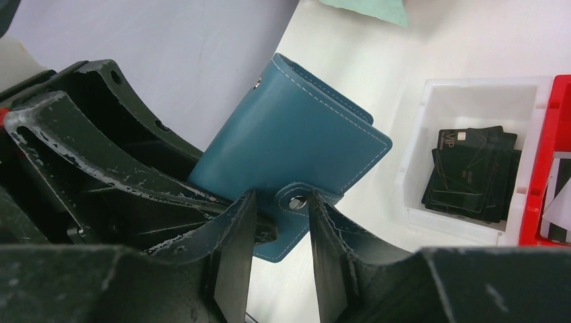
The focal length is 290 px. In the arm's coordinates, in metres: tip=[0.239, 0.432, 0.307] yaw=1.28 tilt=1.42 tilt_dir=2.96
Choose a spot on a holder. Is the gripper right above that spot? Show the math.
Holder: pixel (296, 134)
Where the gripper would land: (280, 195)
Gap right in the image ≈ 0.024 m
Gap up in the image ≈ 0.017 m
Image right, in the arm's axes = (cos(yaw), sin(yaw)) = (cos(1.28), sin(1.28)) = (0.287, 0.958)
Image up, in the arm's axes = (-sin(yaw), cos(yaw)) = (-0.958, 0.287)
Move = gap right × image right + gap up × image up = 0.024 × (0.287, 0.958) + 0.017 × (-0.958, 0.287) = (-0.009, 0.028) m
Target = tip + move = (0.239, 0.432) + (-0.009, 0.028) = (0.230, 0.460) m
Length of the move = √((-0.009)² + 0.028²) = 0.029 m
Lined up (within 0.02 m)? 0.029 ≥ 0.02, so no
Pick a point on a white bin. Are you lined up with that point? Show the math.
White bin: pixel (471, 88)
Where the gripper would land: (280, 195)
Gap right in the image ≈ 0.112 m
Gap up in the image ≈ 0.180 m
Image right, in the arm's axes = (cos(yaw), sin(yaw)) = (cos(1.28), sin(1.28)) = (0.287, 0.958)
Image up, in the arm's axes = (-sin(yaw), cos(yaw)) = (-0.958, 0.287)
Move = gap right × image right + gap up × image up = 0.112 × (0.287, 0.958) + 0.180 × (-0.958, 0.287) = (-0.140, 0.159) m
Target = tip + move = (0.239, 0.432) + (-0.140, 0.159) = (0.099, 0.591) m
Length of the move = √((-0.140)² + 0.159²) = 0.212 m
Lined up (within 0.02 m)? 0.212 ≥ 0.02, so no
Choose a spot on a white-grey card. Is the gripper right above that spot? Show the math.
White-grey card: pixel (555, 201)
Where the gripper would land: (280, 195)
Gap right in the image ≈ 0.144 m
Gap up in the image ≈ 0.048 m (measured parallel to the ground, though from here the point appears below the landing spot)
Image right, in the arm's axes = (cos(yaw), sin(yaw)) = (cos(1.28), sin(1.28)) = (0.287, 0.958)
Image up, in the arm's axes = (-sin(yaw), cos(yaw)) = (-0.958, 0.287)
Move = gap right × image right + gap up × image up = 0.144 × (0.287, 0.958) + 0.048 × (-0.958, 0.287) = (-0.005, 0.152) m
Target = tip + move = (0.239, 0.432) + (-0.005, 0.152) = (0.234, 0.584) m
Length of the move = √((-0.005)² + 0.152²) = 0.152 m
Lined up (within 0.02 m)? 0.152 ≥ 0.02, so no
